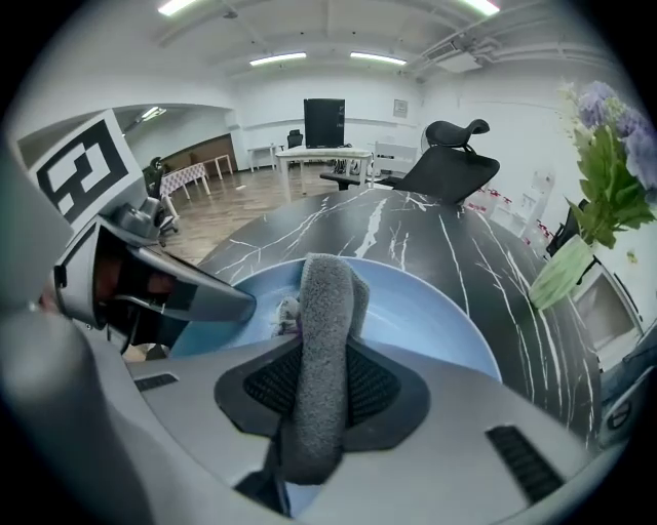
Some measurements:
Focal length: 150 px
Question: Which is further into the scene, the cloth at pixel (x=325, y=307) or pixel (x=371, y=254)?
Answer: Pixel (x=371, y=254).

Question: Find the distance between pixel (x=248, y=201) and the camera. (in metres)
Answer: 2.411 m.

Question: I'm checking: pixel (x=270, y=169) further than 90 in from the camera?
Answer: Yes.

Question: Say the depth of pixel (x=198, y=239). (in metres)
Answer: 1.635 m.

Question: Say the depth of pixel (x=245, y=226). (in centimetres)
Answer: 27.4 cm.

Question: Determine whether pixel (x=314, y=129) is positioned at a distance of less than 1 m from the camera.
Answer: No.

